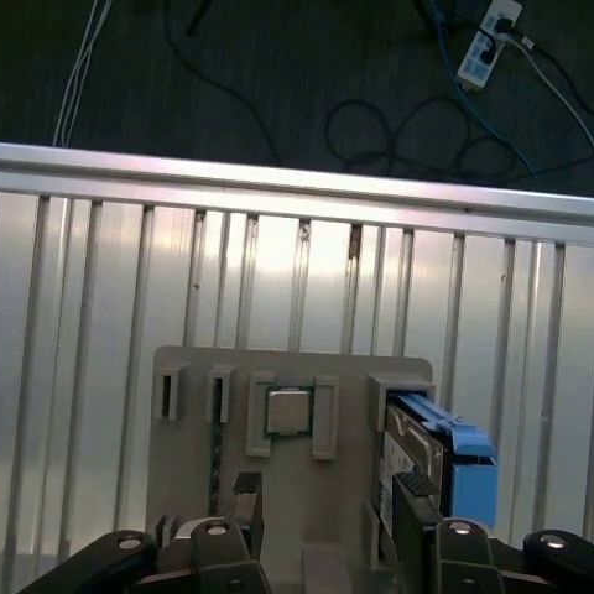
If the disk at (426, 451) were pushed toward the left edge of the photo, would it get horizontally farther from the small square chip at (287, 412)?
no
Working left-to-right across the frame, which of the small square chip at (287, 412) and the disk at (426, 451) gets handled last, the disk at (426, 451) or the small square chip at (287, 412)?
the disk
